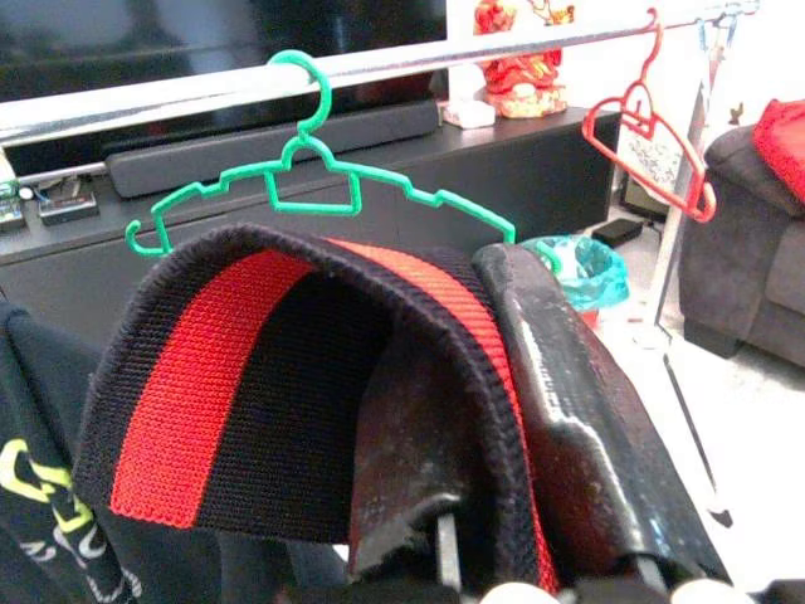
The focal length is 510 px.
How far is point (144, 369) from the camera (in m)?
0.074
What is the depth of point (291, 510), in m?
0.087
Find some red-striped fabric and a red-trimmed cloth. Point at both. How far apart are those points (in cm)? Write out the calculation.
Red-striped fabric: at (177, 422), depth ≈ 7.7 cm
Red-trimmed cloth: at (777, 137), depth ≈ 94.6 cm
Gap across the image ≈ 79.0 cm
Depth gap = 94.6 - 7.7 = 86.9 cm
Distance = √(gap across the image² + depth gap²) = √(79.0² + 86.9²) = 117.4 cm
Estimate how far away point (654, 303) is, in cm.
85.9
